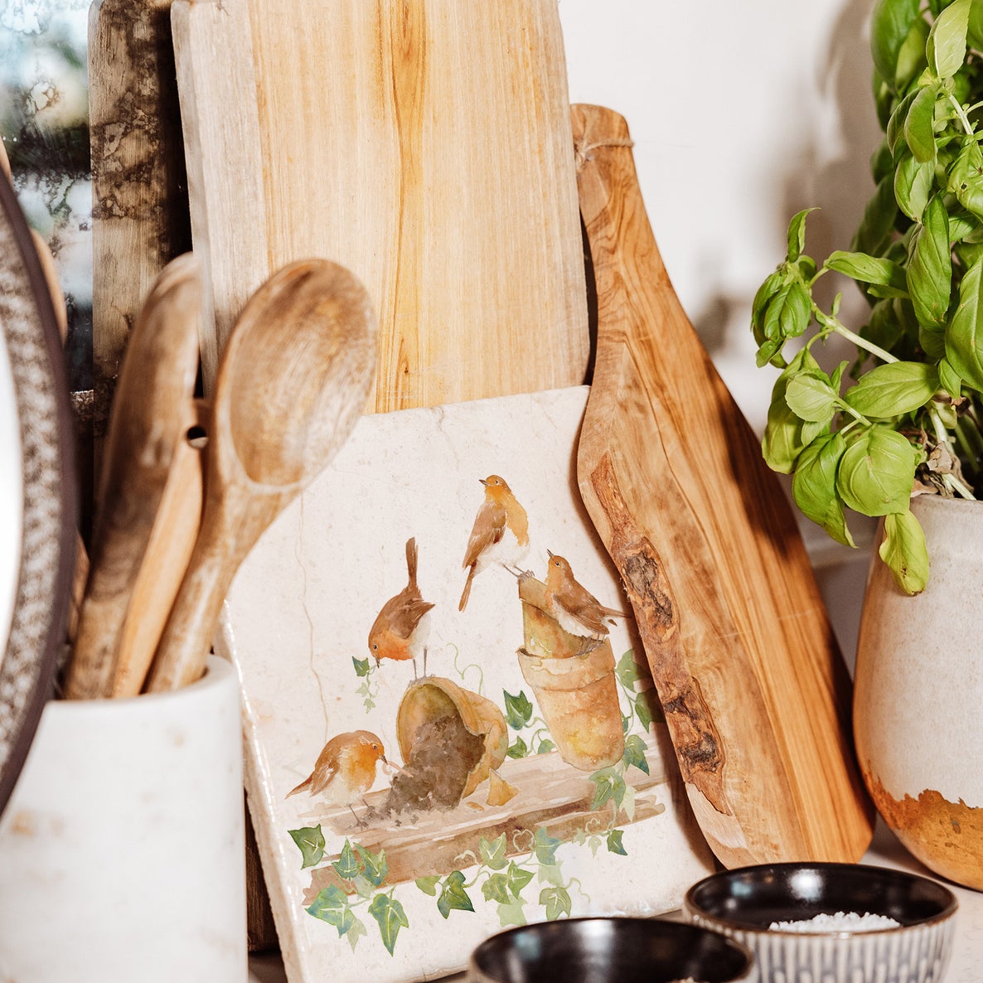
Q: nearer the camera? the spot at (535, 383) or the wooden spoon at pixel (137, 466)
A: wooden spoon at pixel (137, 466)
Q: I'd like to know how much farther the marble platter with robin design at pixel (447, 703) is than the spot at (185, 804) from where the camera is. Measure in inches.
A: 4.8
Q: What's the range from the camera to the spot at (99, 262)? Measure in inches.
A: 29.7
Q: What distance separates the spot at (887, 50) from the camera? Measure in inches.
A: 36.1
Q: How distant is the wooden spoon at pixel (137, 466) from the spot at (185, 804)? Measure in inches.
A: 4.2
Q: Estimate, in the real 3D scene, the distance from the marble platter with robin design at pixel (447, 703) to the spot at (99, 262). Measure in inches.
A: 7.8
